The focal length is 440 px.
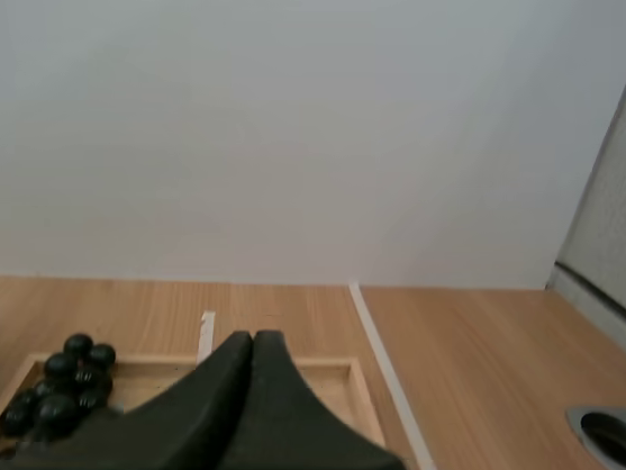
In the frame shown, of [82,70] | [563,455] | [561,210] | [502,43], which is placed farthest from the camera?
[561,210]

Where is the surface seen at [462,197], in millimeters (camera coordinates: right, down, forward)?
(167, -42, 490)

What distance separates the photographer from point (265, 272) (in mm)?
498

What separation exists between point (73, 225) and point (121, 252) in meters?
0.06

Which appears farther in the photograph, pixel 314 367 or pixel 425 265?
pixel 425 265

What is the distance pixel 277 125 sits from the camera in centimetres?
42.4

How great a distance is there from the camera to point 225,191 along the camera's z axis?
448 millimetres

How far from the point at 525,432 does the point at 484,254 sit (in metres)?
0.23

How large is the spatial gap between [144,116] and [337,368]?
287mm

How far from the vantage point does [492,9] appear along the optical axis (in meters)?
0.40

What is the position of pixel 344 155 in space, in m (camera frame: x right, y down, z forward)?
(0.032, -0.081, 0.448)

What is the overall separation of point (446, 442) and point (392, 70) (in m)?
0.33

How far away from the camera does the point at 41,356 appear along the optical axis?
32.8 cm

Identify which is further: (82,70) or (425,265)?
(425,265)

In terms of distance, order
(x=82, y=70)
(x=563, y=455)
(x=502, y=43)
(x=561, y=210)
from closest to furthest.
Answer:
(x=563, y=455), (x=82, y=70), (x=502, y=43), (x=561, y=210)

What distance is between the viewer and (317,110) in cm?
42.3

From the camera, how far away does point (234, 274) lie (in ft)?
1.62

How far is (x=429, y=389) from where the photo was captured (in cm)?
38.0

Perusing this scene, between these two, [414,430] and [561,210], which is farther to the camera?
[561,210]

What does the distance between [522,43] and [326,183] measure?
234 millimetres

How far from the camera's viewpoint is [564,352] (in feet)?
1.47

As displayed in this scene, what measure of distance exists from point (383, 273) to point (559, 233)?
0.22 m

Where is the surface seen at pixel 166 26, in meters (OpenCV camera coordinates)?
(-0.127, -0.181, 0.371)
